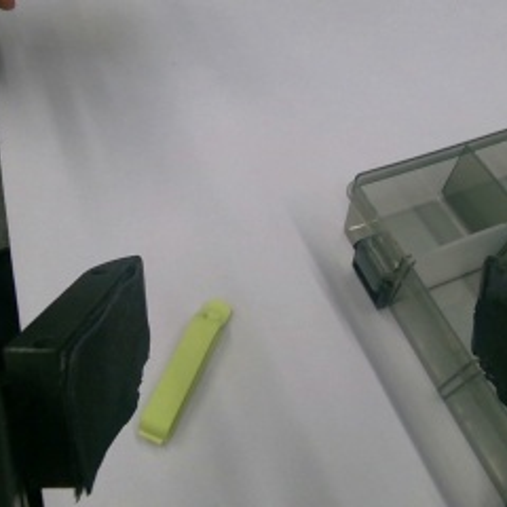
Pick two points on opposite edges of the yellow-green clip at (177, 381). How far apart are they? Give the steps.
Physical size ≈ 6.7 cm
Edges: (149, 440), (217, 300)
Apparent size = sqrt((217 - 149)^2 + (440 - 300)^2) = 156 px
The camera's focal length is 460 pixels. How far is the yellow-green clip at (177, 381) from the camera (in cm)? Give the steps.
Distance = focal length * physical size / apparent size = 460 * 6.7 / 156 = 19.8 cm
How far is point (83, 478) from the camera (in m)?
0.068
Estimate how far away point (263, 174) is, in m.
0.267
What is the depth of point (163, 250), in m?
0.237
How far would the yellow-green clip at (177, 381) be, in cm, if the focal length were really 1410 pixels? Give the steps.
Distance = focal length * physical size / apparent size = 1410 * 6.7 / 156 = 60.6 cm
